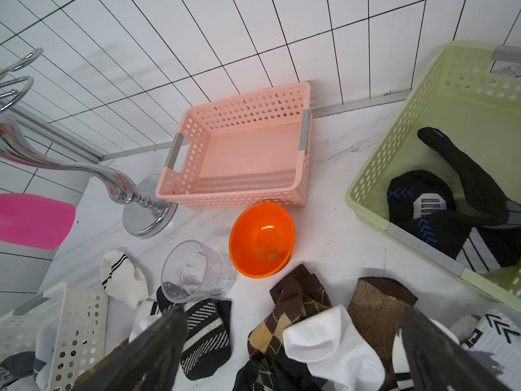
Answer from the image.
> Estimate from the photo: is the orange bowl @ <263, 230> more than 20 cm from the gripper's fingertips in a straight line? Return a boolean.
True
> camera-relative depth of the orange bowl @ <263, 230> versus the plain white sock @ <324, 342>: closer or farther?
farther
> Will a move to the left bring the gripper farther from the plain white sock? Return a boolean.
True
